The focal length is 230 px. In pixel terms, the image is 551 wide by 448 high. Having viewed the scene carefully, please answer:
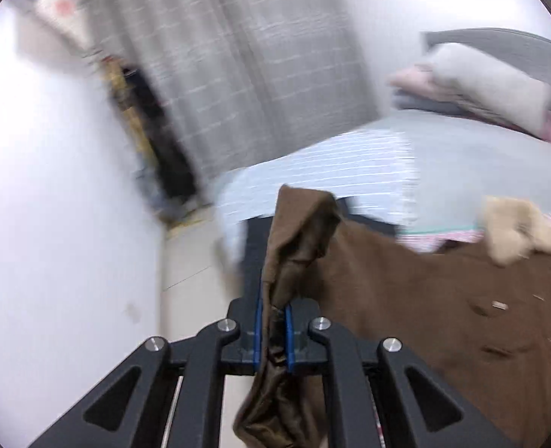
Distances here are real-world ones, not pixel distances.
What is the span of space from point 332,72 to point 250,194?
176.0cm

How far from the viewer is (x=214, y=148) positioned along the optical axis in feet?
6.059

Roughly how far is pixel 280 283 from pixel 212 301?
3.876 ft

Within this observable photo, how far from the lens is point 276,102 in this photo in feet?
6.131

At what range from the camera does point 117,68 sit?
1285mm

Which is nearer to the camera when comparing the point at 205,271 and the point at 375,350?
the point at 375,350

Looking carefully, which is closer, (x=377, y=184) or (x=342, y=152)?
(x=377, y=184)

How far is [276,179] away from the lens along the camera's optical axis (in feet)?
3.393

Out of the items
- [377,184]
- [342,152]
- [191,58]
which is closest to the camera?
[377,184]

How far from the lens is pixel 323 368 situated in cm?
6.9

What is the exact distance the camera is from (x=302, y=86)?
187.8cm

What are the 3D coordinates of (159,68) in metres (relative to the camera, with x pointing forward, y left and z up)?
(1.445, 0.964, 1.300)

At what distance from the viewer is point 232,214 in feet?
2.968

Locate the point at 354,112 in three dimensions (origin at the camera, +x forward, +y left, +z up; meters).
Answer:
(2.094, -0.805, 1.139)

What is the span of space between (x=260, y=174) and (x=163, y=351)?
3.661ft

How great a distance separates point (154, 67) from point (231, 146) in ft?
3.313

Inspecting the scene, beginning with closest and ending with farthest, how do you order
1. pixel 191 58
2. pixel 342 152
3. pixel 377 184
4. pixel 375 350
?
1. pixel 375 350
2. pixel 377 184
3. pixel 342 152
4. pixel 191 58

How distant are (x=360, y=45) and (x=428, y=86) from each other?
4.152 ft

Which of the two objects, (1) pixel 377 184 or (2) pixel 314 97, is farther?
(2) pixel 314 97

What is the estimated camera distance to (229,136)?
185.5cm

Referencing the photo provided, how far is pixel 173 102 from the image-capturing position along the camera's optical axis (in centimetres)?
160.5

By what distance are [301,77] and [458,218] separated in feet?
6.290

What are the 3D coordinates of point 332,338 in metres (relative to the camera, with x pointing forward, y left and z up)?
(0.072, -0.020, -0.040)
